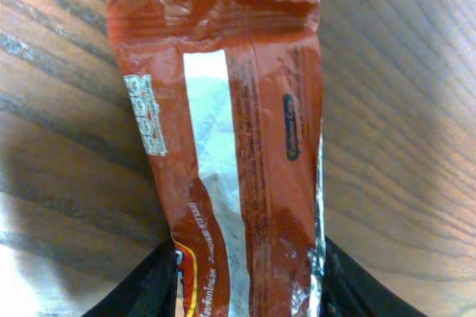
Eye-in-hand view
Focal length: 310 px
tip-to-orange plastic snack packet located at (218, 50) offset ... 0.3 centimeters to the left, 6.3 centimeters up, 0.0 centimeters forward
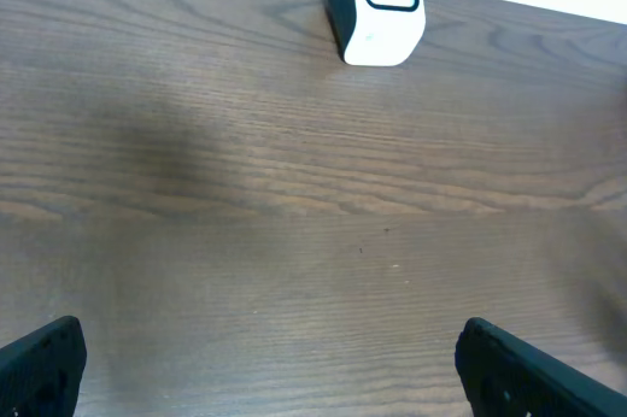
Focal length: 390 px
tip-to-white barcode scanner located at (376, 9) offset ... 11.0 centimeters to the right, 7.3 centimeters up, 38.0 centimeters forward
